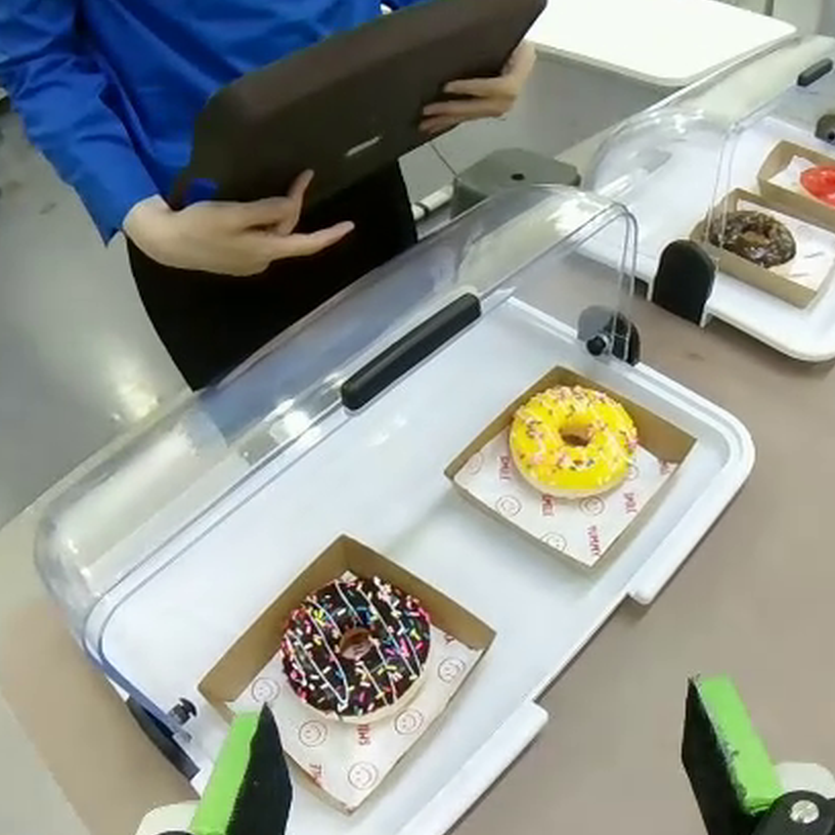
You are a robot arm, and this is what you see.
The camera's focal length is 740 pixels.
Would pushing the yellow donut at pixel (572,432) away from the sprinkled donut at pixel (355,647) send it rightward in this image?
Yes.

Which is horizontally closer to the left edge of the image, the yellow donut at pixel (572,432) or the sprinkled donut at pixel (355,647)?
The sprinkled donut.

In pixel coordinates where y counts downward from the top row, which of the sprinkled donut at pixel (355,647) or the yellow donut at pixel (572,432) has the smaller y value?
The yellow donut.

